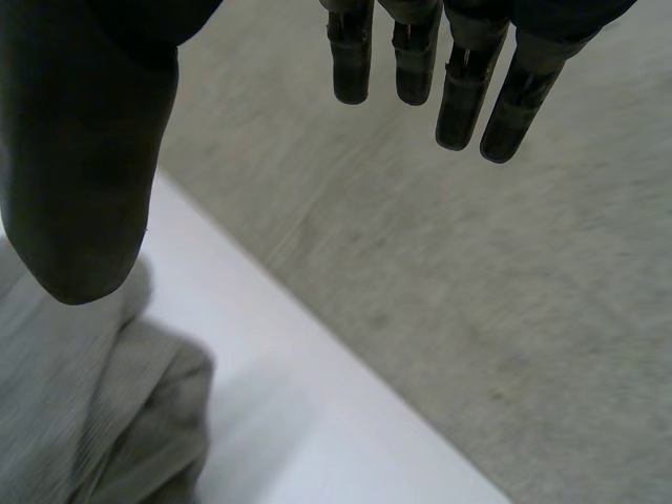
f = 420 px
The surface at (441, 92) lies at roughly 594 mm from the camera.
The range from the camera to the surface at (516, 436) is 604 mm.
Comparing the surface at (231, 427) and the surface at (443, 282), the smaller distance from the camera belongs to the surface at (231, 427).
